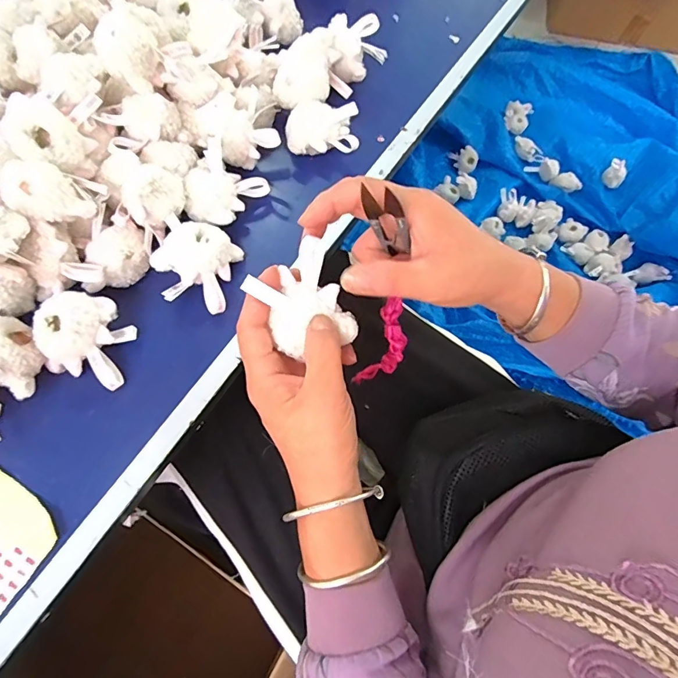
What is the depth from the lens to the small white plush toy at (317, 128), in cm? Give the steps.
Edges: (286, 139), (358, 139)
Actual size parallel to the image plane ≈ 7.5 cm
Size in the image = 358 − 286 = 72 px
Focal length ≈ 440 px
Depth = focal length × actual size / size in the image = 440 × 7.5 / 72 = 45.8 cm
